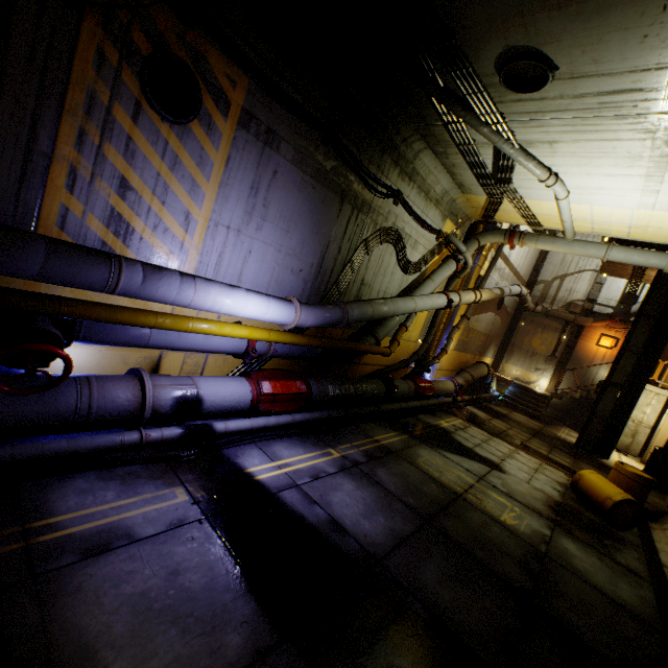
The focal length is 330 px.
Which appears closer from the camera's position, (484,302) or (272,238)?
(272,238)

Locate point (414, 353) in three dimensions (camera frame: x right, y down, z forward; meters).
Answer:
(3.16, 0.76, 13.06)

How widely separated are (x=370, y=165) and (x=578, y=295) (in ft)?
61.7

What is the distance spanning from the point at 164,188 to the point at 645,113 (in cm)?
762

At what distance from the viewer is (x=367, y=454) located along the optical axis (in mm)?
6770

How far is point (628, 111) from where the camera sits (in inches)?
211

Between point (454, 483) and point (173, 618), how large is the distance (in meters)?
5.64

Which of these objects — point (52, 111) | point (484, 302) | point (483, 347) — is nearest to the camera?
point (52, 111)

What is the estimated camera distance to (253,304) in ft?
17.9

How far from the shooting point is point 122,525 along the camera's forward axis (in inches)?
132

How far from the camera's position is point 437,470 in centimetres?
720

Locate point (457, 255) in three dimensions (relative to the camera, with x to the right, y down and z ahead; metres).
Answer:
(4.23, -2.69, 11.41)

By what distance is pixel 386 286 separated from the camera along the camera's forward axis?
10.3 metres

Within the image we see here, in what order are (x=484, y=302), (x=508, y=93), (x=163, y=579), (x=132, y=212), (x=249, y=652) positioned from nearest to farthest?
(x=249, y=652) < (x=163, y=579) < (x=132, y=212) < (x=508, y=93) < (x=484, y=302)

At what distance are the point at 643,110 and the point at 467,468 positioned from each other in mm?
7380

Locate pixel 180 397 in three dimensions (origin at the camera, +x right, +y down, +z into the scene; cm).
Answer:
(-233, 96, 505)

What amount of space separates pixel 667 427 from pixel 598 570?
14.9m

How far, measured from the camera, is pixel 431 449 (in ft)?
27.0

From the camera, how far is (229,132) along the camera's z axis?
214 inches

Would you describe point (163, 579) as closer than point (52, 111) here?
Yes

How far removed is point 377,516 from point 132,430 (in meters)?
3.63

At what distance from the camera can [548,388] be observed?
20750 mm

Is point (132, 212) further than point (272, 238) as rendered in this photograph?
No
